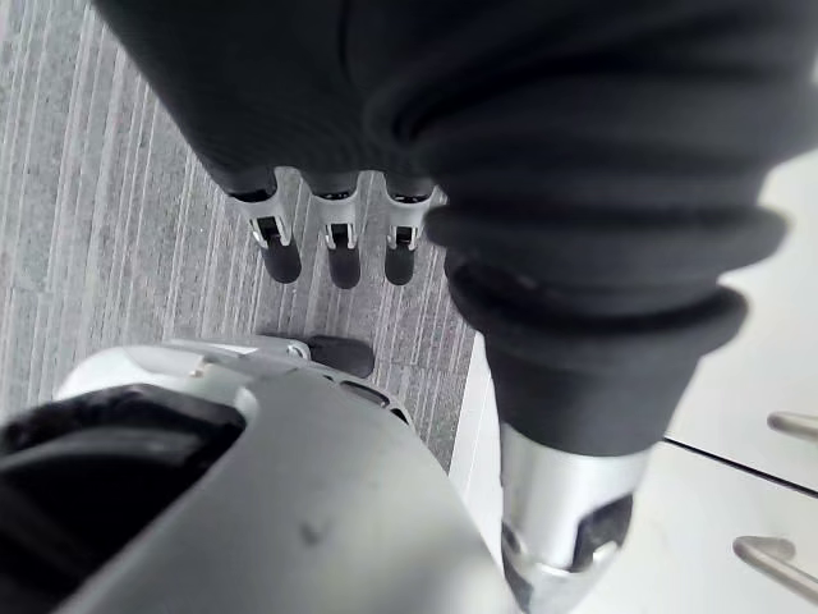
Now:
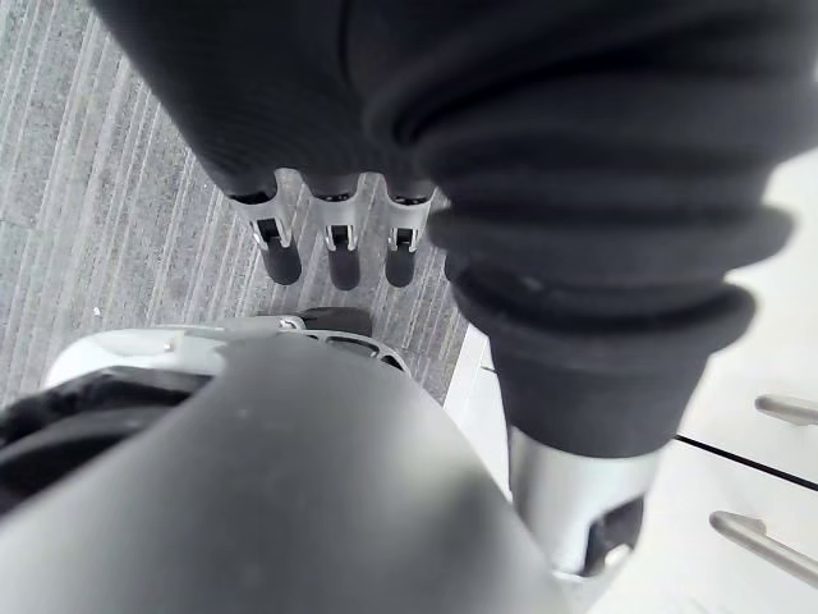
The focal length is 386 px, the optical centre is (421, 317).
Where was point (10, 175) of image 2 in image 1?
[10, 240]
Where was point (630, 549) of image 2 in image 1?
on the gripper
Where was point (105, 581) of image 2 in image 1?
out of view
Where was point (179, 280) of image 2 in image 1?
[183, 323]
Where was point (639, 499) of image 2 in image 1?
on the gripper
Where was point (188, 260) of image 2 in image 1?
[190, 302]
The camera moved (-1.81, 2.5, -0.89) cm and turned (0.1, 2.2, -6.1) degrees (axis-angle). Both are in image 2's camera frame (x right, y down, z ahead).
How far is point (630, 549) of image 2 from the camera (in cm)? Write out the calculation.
Match in image 1: it moves with the camera, so can't triangulate
Estimated depth ≈ 8.0 cm
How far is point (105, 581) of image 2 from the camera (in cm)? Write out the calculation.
Match in image 1: out of view, so can't triangulate
Estimated depth ≈ 5.5 cm
